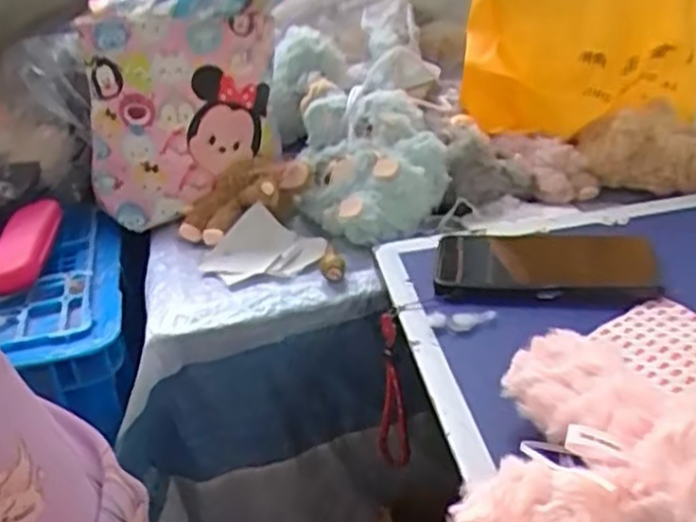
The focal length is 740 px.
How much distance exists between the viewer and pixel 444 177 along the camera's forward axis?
0.688 metres

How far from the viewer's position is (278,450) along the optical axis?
0.665 metres

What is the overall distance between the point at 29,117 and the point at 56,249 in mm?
175

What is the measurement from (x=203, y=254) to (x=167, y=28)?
0.203 meters

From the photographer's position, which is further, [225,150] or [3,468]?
[225,150]

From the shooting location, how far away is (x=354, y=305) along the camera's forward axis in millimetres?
612

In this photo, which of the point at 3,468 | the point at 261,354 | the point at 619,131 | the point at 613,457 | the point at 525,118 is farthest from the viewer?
the point at 525,118

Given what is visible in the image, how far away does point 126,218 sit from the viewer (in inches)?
28.91

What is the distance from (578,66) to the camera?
2.306 ft

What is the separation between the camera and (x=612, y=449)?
1.179 ft

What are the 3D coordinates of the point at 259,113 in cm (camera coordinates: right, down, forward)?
(-8.8, -14.6, 73.8)

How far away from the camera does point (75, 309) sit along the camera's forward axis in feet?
2.066

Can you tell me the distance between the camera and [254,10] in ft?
2.271

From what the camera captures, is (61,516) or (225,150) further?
(225,150)

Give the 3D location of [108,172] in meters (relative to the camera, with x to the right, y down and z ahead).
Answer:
(-0.233, -0.086, 0.724)

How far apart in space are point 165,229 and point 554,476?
1.582 ft

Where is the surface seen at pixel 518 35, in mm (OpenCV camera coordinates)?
(155, -205, 676)

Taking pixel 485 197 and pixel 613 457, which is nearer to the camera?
pixel 613 457

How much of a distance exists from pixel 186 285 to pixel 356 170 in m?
0.185

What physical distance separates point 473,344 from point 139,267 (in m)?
0.365

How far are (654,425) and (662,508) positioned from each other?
4.2 cm

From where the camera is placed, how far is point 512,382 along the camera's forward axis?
0.425 metres

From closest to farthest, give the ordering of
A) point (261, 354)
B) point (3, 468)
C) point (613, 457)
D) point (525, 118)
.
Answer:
point (3, 468) < point (613, 457) < point (261, 354) < point (525, 118)
